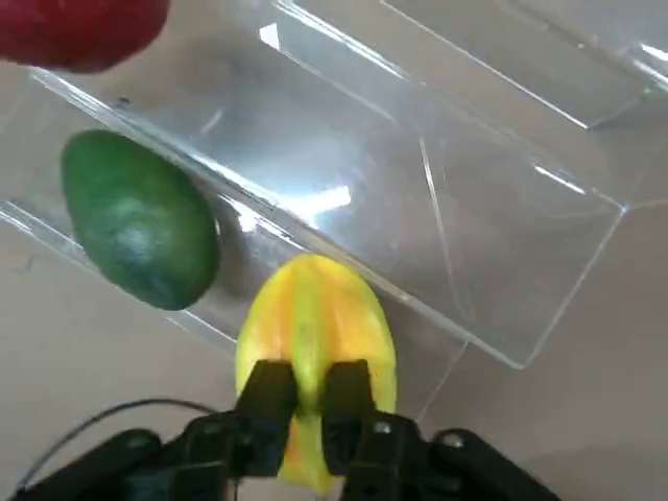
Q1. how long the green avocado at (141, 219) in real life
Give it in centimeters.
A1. Around 8.2 centimeters.

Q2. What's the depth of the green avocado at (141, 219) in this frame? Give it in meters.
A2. Around 0.167 meters.

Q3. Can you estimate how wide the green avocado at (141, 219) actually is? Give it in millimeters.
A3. Around 57 millimeters.

